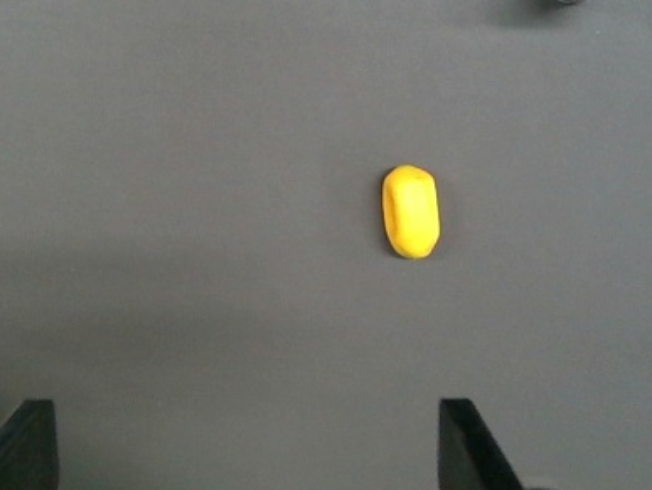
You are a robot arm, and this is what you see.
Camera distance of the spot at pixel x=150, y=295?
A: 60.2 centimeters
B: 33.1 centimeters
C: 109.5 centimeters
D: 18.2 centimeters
A
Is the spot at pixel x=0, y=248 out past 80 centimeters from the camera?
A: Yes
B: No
B
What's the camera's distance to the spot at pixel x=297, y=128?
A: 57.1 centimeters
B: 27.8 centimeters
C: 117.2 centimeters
A
